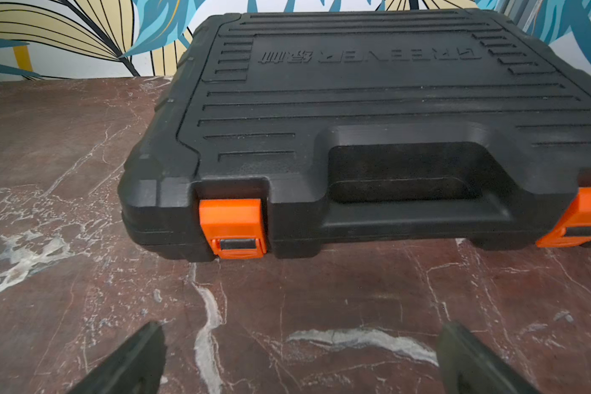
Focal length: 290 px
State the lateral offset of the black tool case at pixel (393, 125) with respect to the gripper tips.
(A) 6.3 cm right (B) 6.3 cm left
(A) 6.3 cm right
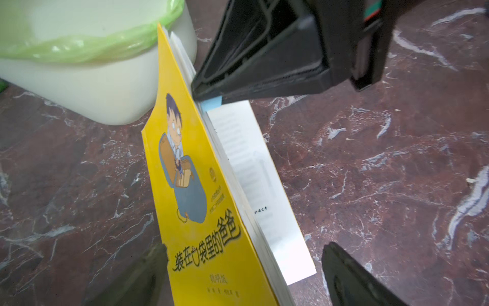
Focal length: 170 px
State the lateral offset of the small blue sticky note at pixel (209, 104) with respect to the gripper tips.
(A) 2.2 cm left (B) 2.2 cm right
(A) 2.2 cm left
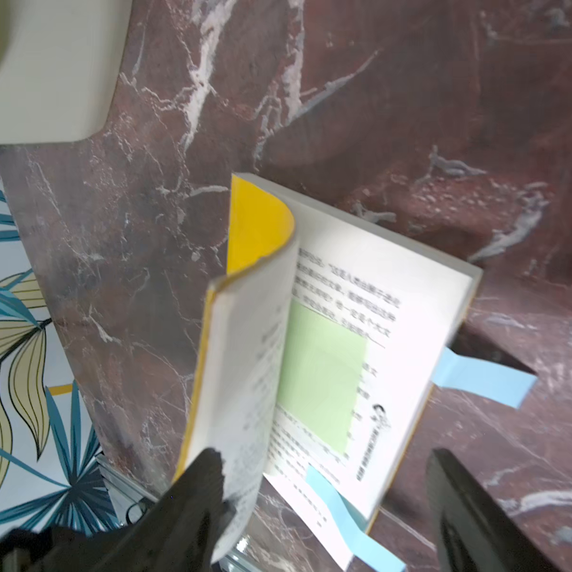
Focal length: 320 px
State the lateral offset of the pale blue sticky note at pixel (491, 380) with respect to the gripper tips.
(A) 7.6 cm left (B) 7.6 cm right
(B) 7.6 cm right
